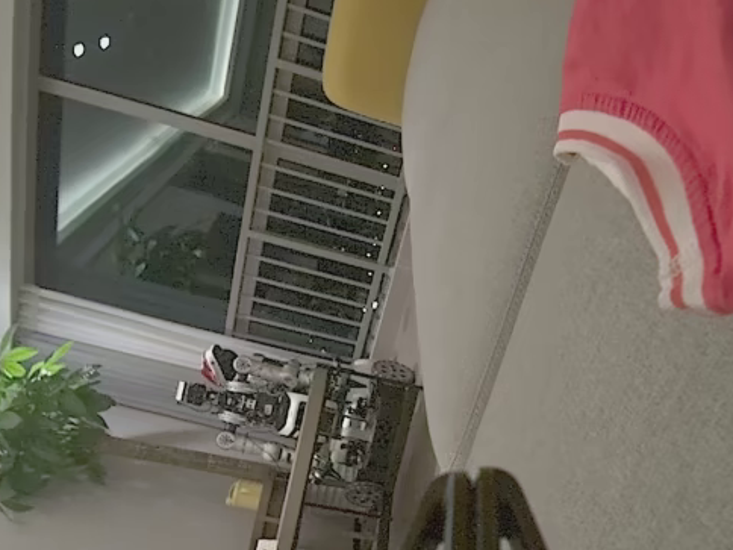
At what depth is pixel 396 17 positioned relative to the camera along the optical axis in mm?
2453

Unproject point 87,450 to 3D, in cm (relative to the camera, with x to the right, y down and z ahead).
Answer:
(-129.8, 83.1, 360.6)

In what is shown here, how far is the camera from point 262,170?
3729 mm

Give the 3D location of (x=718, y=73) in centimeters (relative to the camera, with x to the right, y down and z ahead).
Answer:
(8.4, -4.8, 17.6)

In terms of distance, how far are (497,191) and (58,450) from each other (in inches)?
129.32

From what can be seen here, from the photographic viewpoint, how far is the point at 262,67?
3568mm

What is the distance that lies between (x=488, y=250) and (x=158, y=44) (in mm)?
3194

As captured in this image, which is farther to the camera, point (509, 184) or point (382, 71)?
point (382, 71)

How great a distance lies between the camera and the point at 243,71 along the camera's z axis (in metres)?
3.590

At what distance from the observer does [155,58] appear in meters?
3.601

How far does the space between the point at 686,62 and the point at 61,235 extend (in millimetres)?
4123

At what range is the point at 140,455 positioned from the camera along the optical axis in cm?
370.6

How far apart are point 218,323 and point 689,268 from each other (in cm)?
402.4

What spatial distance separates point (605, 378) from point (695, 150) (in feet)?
0.390

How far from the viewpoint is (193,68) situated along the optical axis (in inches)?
142.03

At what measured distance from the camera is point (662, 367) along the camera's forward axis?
9.77 inches

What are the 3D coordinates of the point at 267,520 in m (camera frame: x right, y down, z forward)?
(-0.415, 1.033, 3.120)

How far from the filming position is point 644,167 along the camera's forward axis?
0.219 metres

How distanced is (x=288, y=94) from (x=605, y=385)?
3427mm
